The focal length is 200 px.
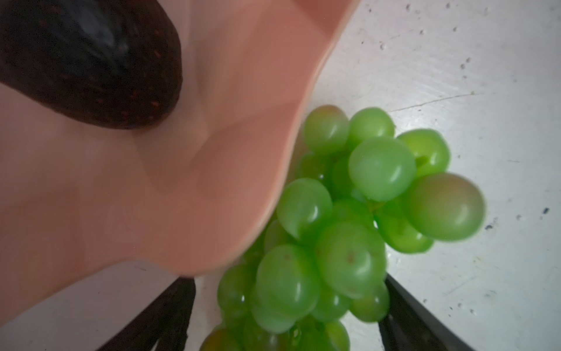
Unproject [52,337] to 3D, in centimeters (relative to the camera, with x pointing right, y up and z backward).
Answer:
(-14.9, -10.0, -12.7)

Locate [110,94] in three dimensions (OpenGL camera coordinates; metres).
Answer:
(-0.059, 0.025, -0.067)

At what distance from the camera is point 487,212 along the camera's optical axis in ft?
0.365

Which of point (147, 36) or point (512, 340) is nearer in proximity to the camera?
point (147, 36)

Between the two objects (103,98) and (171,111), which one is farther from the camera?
(171,111)

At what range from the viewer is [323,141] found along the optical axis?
0.075 m

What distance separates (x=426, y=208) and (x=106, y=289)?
17.7cm

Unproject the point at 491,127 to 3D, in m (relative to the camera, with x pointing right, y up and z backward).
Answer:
(0.116, 0.023, -0.109)

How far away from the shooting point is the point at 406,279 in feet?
0.377

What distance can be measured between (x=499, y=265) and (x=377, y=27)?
5.67 inches

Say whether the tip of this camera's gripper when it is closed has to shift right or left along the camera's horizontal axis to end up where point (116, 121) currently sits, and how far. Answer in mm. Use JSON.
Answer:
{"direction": "left", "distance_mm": 64}

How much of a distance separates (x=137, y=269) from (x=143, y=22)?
125mm

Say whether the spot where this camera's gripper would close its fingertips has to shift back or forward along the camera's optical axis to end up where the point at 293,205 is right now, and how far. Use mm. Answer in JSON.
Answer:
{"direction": "back", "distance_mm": 32}

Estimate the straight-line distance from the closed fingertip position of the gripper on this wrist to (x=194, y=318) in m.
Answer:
0.070

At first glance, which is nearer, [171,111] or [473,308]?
[171,111]

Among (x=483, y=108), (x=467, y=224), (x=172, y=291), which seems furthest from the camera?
(x=483, y=108)

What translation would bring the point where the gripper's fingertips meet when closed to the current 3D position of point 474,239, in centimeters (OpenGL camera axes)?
(11.2, 1.5, -1.8)

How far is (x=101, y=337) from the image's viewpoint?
0.126 m

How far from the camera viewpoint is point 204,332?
0.401ft

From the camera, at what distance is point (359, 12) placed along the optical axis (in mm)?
107

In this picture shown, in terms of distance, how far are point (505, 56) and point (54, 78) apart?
200 millimetres

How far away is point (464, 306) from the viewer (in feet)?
0.376

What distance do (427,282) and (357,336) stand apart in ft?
0.168

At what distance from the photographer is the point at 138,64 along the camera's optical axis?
6.7 cm

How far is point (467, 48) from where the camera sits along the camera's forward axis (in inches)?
4.20

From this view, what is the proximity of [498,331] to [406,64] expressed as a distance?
6.09 inches

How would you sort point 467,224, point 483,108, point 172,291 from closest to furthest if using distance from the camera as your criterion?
point 467,224 → point 172,291 → point 483,108
